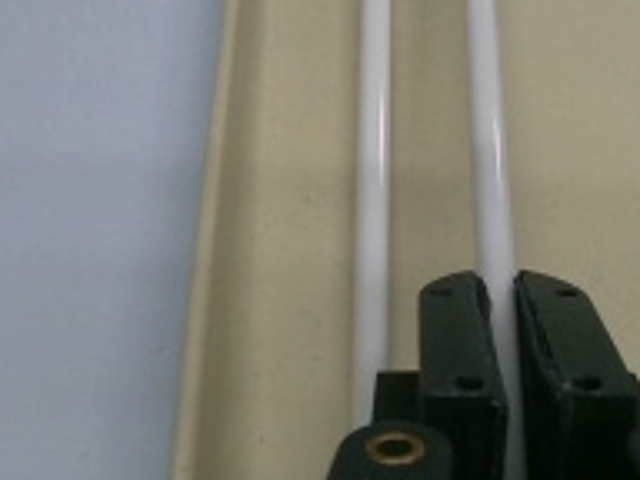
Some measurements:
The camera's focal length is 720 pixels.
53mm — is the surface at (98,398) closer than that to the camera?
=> Nope
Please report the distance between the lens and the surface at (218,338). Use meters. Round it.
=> 0.12m
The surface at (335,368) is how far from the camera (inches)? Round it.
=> 5in
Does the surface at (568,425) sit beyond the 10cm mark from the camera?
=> Nope
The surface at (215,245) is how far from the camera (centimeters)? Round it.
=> 12cm
